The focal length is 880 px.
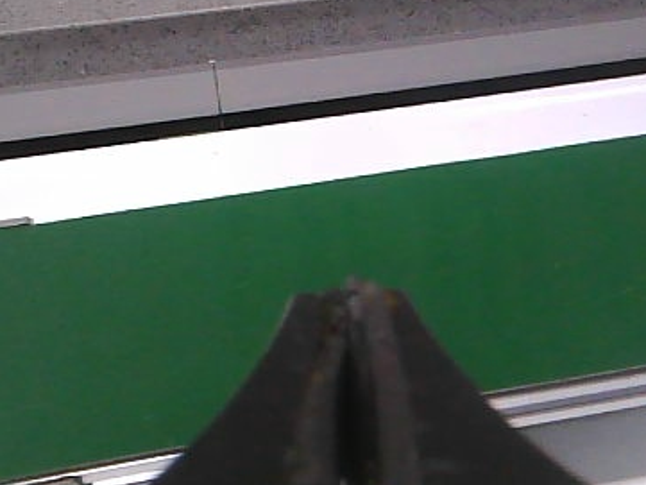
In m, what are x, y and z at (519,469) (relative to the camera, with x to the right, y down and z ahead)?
(0.017, 0.019, 0.077)

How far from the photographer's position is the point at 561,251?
0.404m

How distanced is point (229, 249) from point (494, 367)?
0.138m

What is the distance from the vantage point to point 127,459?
33.8 centimetres

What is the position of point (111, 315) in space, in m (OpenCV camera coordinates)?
(-0.092, 0.032, 0.393)

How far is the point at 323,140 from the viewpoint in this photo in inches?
23.74

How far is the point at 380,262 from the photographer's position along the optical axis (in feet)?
1.334

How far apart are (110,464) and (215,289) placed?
0.093m

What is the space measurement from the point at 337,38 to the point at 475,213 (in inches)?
8.25

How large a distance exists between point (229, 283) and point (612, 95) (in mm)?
355

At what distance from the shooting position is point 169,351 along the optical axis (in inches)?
14.77

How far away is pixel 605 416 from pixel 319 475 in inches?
12.40

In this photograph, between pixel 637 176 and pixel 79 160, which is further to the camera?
pixel 79 160

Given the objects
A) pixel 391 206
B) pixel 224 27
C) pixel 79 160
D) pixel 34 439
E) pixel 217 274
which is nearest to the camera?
pixel 34 439

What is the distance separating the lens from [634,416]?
16.44 inches

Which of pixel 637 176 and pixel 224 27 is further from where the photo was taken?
pixel 224 27

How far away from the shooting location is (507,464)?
3.05 inches

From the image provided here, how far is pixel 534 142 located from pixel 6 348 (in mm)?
359

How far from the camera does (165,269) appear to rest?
1.358 ft

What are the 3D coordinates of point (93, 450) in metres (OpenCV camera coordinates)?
(-0.085, 0.077, 0.342)

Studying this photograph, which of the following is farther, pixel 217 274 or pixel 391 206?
pixel 391 206

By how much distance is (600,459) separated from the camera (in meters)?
0.403

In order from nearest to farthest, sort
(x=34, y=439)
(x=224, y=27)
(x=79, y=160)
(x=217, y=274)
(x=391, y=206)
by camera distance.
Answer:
(x=34, y=439) → (x=217, y=274) → (x=391, y=206) → (x=224, y=27) → (x=79, y=160)
